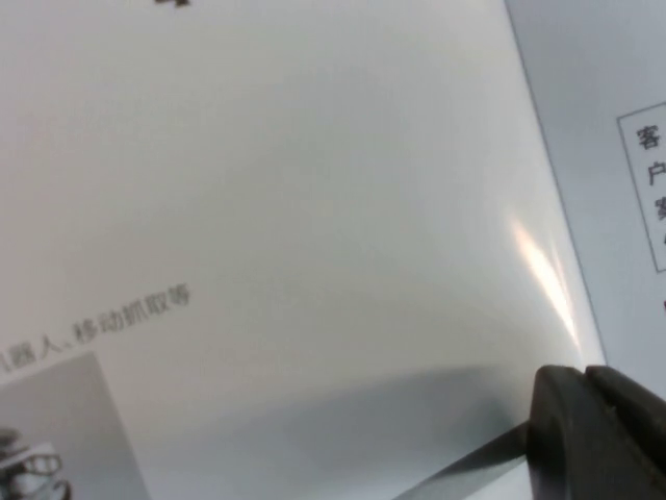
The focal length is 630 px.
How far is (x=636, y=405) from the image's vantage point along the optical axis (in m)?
0.095

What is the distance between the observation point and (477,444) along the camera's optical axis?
0.118 metres

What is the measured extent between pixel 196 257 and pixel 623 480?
0.066 m

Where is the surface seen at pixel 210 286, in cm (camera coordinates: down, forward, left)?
(0.5, 10.0, 1.9)

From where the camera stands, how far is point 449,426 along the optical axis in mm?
116

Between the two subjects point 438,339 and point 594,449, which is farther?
point 438,339

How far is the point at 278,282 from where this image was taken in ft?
0.341

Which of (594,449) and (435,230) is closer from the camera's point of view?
(594,449)

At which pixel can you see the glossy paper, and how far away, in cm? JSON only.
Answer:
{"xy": [292, 208], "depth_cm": 10.5}

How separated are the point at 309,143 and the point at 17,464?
0.214 ft

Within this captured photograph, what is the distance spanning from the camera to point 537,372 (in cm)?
11.2

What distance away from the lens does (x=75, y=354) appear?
0.300ft

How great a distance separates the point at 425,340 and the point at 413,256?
15 millimetres

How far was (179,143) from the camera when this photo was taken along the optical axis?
3.86 inches

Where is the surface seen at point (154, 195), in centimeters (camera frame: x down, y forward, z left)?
(-1.0, 9.6, 2.7)

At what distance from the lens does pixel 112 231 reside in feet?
0.308
